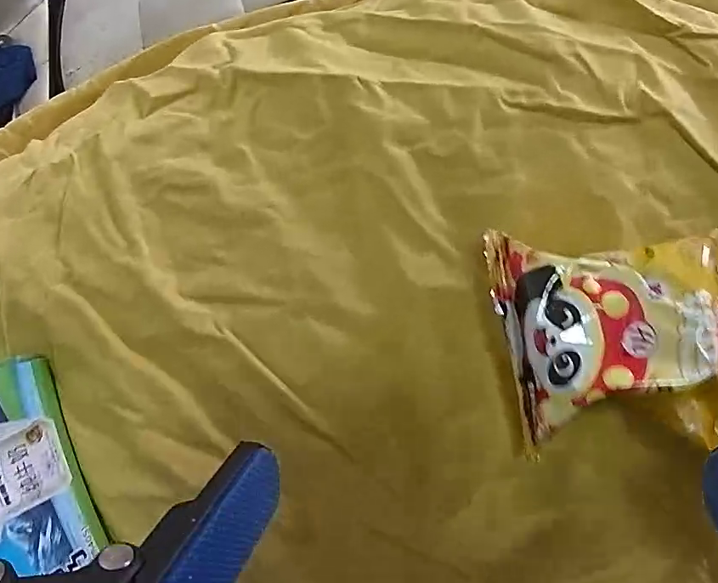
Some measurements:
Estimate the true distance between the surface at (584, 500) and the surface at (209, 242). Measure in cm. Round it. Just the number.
19
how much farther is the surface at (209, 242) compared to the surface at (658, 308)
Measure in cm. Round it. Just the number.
6
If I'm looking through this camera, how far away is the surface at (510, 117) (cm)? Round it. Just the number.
19
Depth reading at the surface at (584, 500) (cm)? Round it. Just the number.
19
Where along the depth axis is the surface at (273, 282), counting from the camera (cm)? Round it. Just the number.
21
